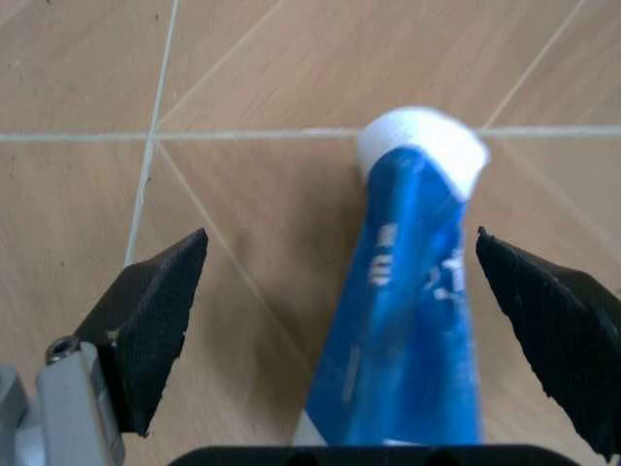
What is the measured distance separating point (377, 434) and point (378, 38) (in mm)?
170

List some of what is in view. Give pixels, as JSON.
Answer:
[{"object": "blue-and-white packet", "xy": [411, 321]}]

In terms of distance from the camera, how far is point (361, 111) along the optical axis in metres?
0.183

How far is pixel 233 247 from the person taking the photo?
16.9cm

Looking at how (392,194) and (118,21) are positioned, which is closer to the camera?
(392,194)

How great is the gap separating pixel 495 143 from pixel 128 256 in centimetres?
20.8

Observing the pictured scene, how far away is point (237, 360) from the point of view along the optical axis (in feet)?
0.509

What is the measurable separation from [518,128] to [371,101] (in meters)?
0.082

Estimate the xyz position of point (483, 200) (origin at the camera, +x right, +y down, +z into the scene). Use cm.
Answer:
(9.3, -1.5, 16.6)

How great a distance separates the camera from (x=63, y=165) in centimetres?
18.8

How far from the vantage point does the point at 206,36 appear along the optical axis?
0.204 metres

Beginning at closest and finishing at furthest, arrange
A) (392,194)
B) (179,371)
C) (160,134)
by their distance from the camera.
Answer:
(392,194) → (179,371) → (160,134)

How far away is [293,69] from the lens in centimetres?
19.3

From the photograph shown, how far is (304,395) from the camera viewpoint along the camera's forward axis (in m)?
0.150

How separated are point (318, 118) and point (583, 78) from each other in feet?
0.503

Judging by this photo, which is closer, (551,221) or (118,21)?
(551,221)

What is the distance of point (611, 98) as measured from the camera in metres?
0.175

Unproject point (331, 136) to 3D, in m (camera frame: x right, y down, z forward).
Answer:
(0.014, -0.043, 0.181)
